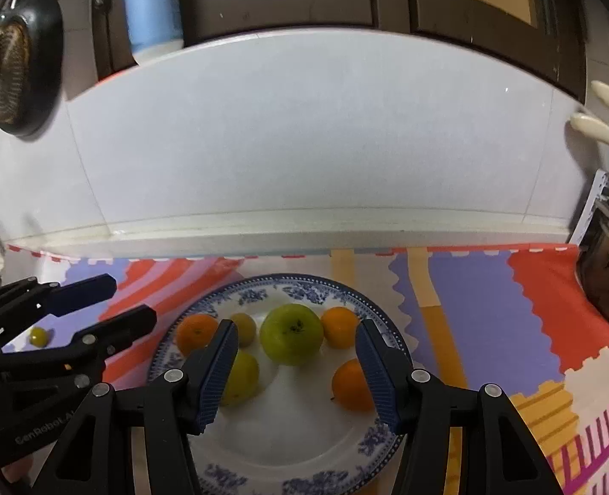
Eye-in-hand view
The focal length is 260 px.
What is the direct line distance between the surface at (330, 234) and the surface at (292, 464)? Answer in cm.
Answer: My estimate is 22.2cm.
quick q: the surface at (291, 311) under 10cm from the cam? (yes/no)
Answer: No.
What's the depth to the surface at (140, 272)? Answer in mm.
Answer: Roughly 298mm from the viewpoint.
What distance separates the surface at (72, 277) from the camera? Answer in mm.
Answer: About 292mm from the camera.
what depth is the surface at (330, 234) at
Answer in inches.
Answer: I'd estimate 11.1in.
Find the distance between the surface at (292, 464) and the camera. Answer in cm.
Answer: That's 13.4cm.
